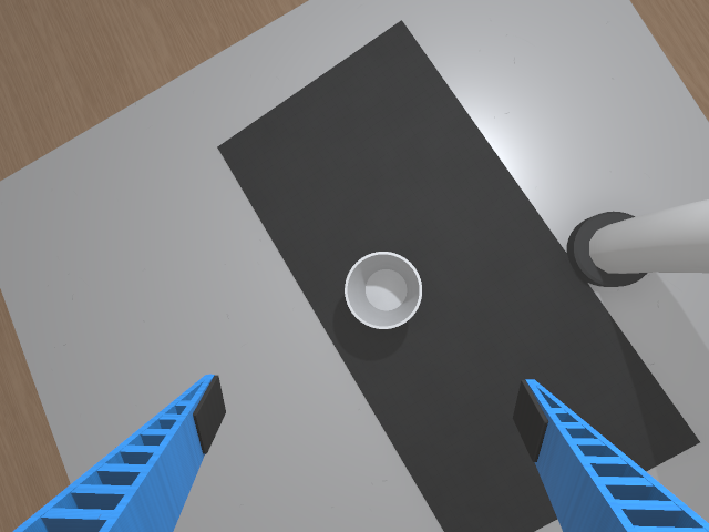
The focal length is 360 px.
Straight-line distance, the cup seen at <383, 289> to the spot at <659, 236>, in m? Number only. 0.283
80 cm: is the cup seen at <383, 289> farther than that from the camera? no
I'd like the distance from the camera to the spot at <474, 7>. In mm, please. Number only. 490
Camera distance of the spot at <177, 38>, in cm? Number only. 124.8
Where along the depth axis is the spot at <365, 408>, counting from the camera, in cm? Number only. 47.6
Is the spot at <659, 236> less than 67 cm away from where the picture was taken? yes
